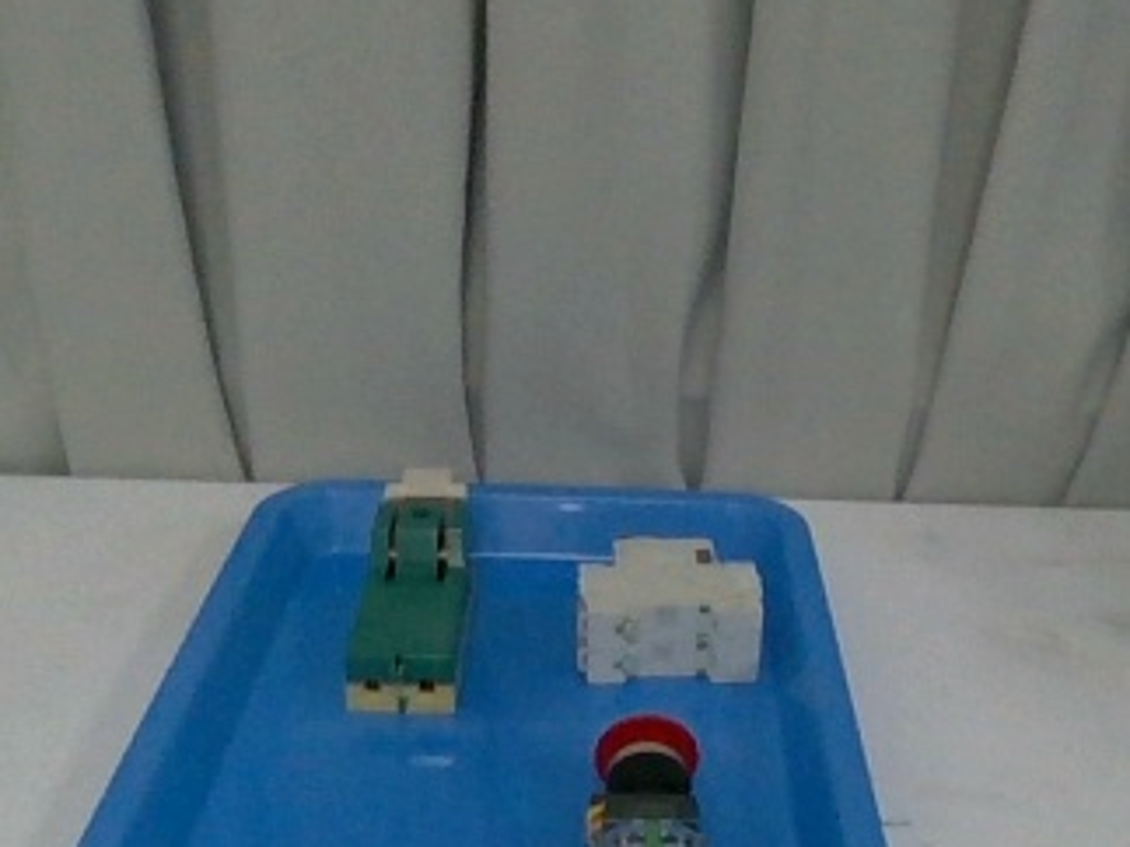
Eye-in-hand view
grip width for the white blocky component at (669, 610): 7cm
